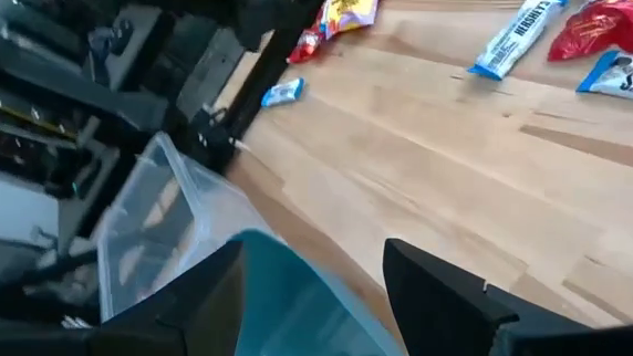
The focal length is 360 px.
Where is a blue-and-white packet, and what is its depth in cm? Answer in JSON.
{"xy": [489, 60], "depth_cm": 32.6}
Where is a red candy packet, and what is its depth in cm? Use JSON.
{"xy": [600, 27], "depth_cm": 26.8}
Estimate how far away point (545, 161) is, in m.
0.277
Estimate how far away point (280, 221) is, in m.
0.481
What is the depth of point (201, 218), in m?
0.337
